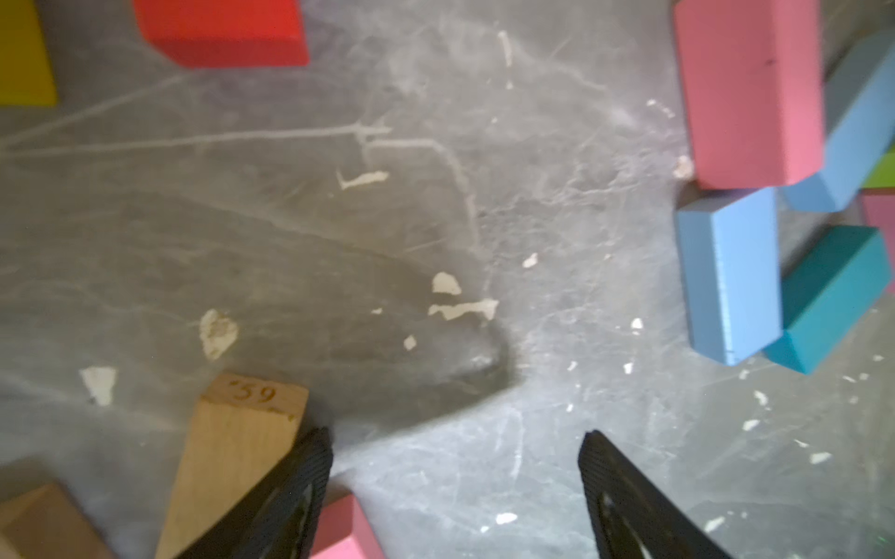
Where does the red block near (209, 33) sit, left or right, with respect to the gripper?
left
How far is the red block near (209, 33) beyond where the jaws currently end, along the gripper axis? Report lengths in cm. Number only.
1.5
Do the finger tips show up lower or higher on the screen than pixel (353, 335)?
lower
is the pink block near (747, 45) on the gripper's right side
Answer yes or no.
yes
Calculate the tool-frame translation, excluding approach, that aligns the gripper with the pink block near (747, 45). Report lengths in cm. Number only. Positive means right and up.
[8.6, 10.2]
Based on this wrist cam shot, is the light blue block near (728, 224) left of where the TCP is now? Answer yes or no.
no
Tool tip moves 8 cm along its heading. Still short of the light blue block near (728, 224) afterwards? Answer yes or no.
no
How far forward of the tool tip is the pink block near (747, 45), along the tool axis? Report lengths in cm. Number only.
4.6
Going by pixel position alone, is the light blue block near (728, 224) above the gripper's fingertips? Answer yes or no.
yes
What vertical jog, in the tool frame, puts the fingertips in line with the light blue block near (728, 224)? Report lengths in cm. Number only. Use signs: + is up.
5.2
